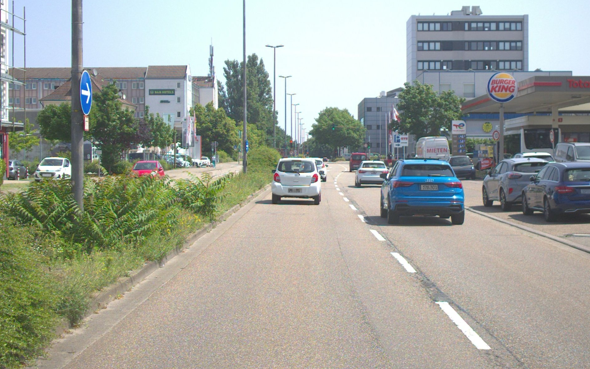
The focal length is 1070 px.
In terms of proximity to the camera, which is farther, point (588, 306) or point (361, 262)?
point (361, 262)

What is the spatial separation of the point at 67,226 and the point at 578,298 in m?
6.59

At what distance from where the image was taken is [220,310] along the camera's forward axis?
11015 mm

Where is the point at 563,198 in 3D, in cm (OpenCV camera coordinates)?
(647, 35, 2569)

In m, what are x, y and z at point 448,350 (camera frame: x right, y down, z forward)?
(1.28, 1.38, 8.90)

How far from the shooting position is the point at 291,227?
23.7m

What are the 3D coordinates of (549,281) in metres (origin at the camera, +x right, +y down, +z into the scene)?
(3.42, 1.29, 14.34)

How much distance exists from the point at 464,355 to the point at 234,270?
659 centimetres

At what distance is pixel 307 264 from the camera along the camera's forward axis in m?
15.8

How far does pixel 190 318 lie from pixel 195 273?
13.6 ft

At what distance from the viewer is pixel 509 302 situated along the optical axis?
12124 mm

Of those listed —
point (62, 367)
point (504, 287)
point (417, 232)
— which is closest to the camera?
point (62, 367)

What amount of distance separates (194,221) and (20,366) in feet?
41.6

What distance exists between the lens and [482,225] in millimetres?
25690

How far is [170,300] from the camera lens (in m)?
11.8

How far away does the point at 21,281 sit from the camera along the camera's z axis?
6.89m

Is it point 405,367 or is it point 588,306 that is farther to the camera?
point 588,306

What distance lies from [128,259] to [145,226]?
2.07m

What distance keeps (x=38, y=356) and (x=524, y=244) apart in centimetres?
1420

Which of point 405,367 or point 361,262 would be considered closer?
point 405,367

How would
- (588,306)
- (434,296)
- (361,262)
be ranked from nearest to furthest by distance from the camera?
(588,306)
(434,296)
(361,262)

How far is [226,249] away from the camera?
1821 cm

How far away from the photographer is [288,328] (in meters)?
9.94
